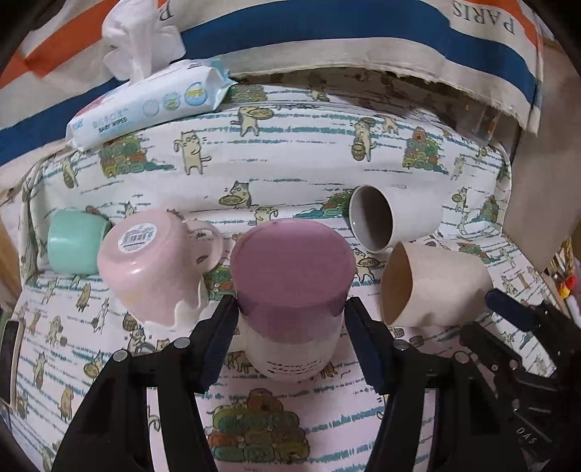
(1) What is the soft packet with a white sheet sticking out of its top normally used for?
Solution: It holds wipes or tissues, which are used for cleaning or wiping.
(2) The surface at 174,83 is less than 30 cm from camera, true? Yes or no?
Solution: Yes
(3) What's the z-distance of the pink mug near 153,261 from the camera, in cm? Digits only.
Solution: 13.1
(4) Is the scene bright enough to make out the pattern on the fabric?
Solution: Yes, the lighting is bright enough to see the printed pattern clearly.
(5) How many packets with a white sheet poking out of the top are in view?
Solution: Just one
